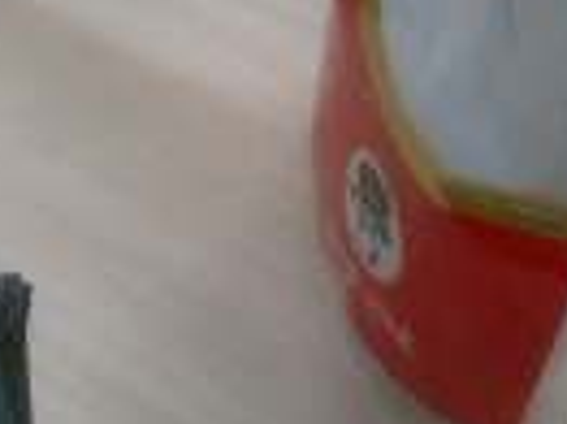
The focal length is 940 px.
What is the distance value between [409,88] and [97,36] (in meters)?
0.14

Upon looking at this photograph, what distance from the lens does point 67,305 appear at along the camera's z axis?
0.19 metres

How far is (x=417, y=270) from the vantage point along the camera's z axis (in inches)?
5.67

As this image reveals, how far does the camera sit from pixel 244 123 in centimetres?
22.9

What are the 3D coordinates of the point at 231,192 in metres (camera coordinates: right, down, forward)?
(-0.012, -0.004, 0.212)

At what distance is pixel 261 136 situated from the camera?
225mm

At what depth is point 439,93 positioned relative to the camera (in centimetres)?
12.9

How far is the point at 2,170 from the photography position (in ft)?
0.70

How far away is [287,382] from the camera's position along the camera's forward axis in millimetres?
176

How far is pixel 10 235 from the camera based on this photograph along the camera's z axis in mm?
199

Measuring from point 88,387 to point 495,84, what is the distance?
0.10 meters

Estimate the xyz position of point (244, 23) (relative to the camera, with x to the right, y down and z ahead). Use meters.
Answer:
(-0.011, -0.050, 0.258)

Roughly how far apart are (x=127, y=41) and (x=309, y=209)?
0.08 meters

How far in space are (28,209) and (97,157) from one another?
2.2cm

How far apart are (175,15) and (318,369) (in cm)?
12.2

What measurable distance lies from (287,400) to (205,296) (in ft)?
0.10

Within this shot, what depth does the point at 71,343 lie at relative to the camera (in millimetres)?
180

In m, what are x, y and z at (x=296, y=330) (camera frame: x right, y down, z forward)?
(0.002, 0.024, 0.185)
